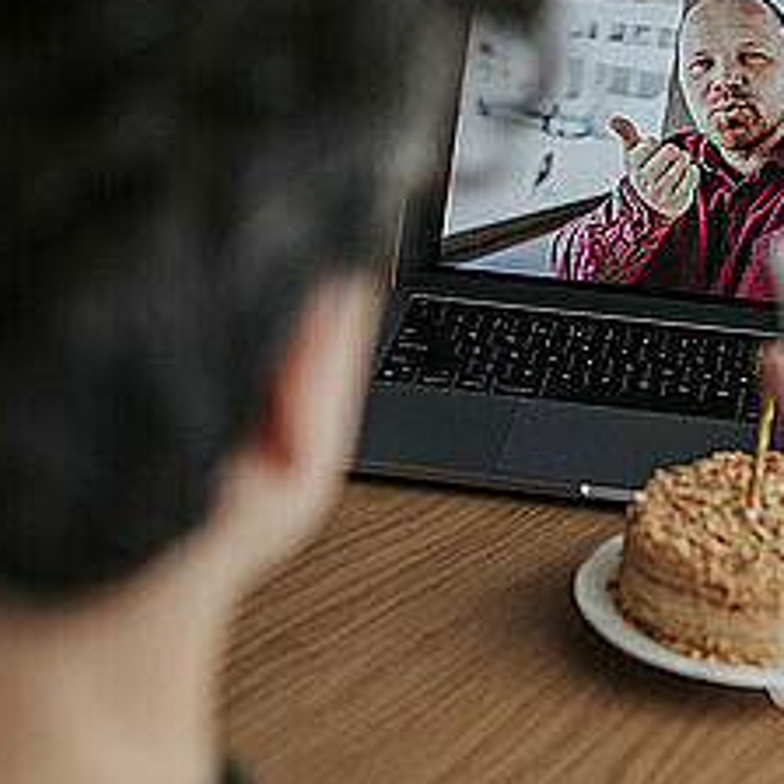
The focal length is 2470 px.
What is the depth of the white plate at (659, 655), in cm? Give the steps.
Endpoints: (597, 547), (769, 689)
Physical span: about 10.5 cm
Span in pixels = sqrt((769 - 597)^2 + (689 - 547)^2) = 223 px
Depth = focal length * physical span / span in pixels = 2470 * 10.5 / 223 = 116.3 cm
